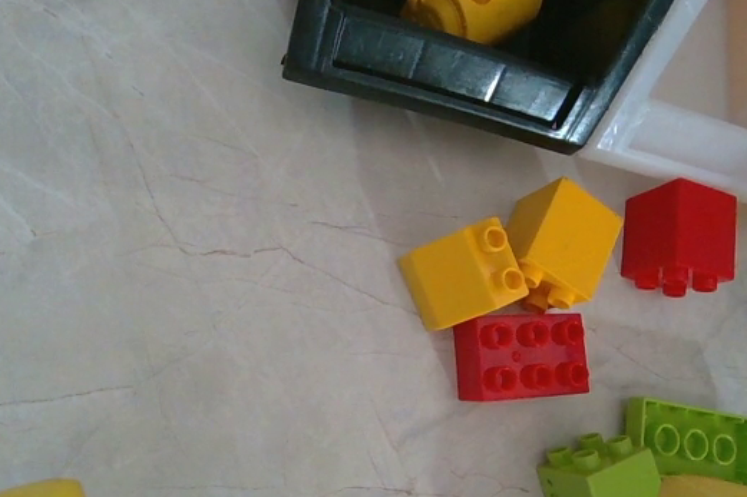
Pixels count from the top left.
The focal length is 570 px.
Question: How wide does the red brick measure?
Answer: 32 millimeters

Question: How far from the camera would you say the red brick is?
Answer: 213 millimeters

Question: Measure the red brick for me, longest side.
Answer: 51 millimeters

